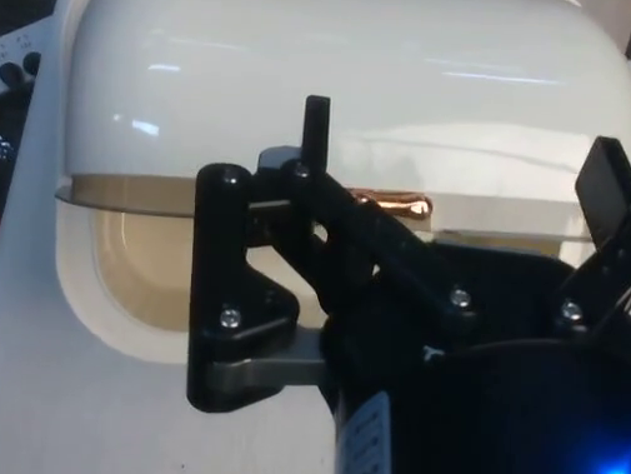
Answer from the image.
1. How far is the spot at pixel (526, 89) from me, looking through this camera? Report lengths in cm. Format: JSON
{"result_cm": 37.8}
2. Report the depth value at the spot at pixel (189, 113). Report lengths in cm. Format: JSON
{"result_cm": 35.5}
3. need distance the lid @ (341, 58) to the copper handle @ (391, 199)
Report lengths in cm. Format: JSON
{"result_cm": 7.2}
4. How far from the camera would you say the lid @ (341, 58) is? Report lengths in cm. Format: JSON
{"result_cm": 36.8}
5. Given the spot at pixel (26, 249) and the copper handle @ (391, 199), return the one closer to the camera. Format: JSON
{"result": "copper handle @ (391, 199)"}
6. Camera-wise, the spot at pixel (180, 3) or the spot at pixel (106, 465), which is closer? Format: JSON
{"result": "spot at pixel (180, 3)"}
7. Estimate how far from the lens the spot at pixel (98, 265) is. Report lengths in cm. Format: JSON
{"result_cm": 47.8}
